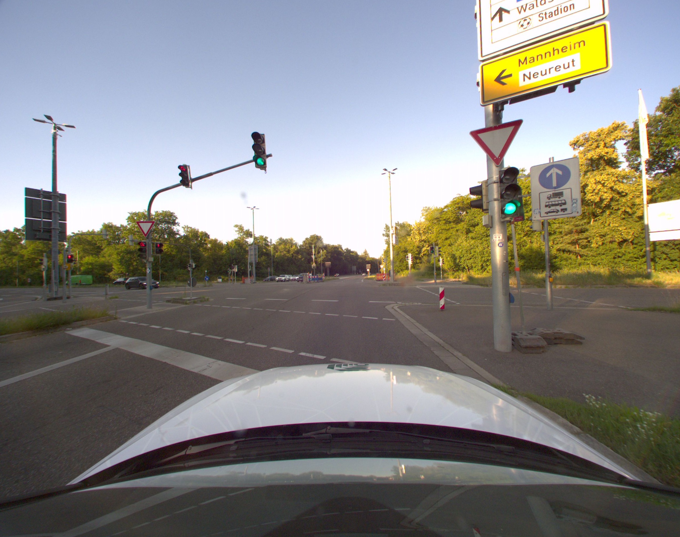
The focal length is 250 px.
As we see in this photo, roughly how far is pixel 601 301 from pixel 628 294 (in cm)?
308

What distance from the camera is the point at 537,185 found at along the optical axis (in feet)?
13.8

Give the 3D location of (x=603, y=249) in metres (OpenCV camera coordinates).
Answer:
(31.87, -2.17, 31.38)

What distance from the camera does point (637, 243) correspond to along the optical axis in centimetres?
2964

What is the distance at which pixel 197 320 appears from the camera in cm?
837

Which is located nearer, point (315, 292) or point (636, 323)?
point (636, 323)

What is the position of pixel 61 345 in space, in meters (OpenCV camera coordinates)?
(-6.23, 1.70, 5.59)

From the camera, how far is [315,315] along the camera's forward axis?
8.63 metres

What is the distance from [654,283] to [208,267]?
70.8 metres

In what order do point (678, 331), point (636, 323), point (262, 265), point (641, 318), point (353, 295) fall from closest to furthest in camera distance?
point (678, 331), point (636, 323), point (641, 318), point (353, 295), point (262, 265)

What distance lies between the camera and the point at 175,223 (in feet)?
227

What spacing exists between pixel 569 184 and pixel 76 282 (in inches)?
2938

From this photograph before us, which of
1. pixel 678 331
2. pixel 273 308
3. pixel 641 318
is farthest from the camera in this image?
pixel 273 308

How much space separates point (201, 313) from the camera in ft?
32.3

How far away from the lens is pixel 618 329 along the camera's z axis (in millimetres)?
5440

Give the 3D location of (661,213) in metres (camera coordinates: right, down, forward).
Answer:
(17.84, -2.96, 14.34)

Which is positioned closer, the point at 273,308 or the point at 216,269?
the point at 273,308

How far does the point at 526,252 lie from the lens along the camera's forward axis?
35.0m

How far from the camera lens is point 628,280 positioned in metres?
14.0

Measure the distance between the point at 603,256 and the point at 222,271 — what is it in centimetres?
7104

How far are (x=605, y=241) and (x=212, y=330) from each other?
45.7 m

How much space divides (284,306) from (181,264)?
65702mm

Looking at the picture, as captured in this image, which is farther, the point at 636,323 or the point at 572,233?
the point at 572,233
